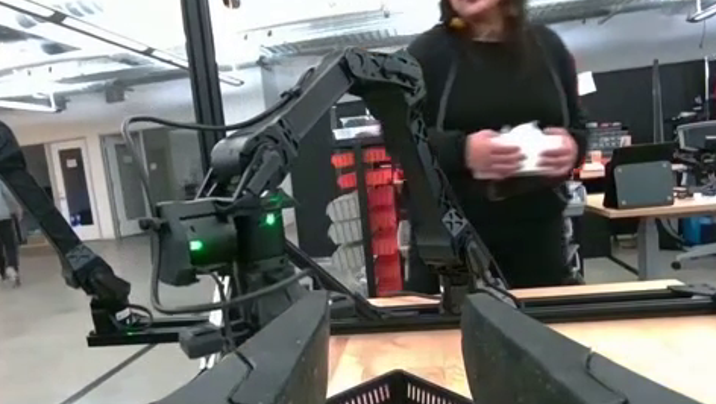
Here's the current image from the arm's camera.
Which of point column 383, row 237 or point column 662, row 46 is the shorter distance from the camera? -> Point column 383, row 237.
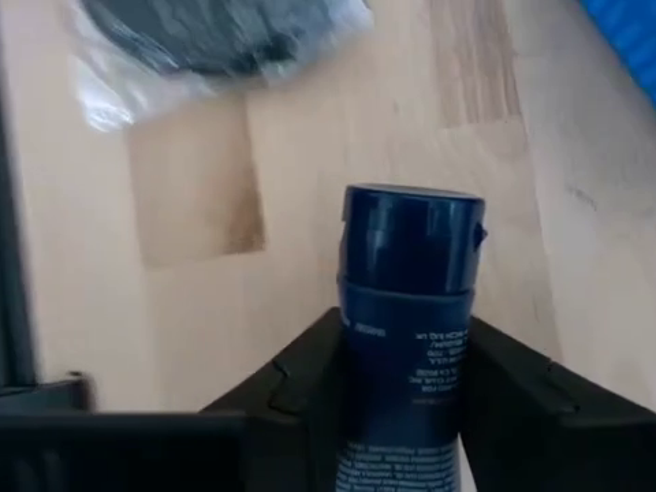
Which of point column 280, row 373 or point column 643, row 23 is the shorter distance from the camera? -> Point column 280, row 373.
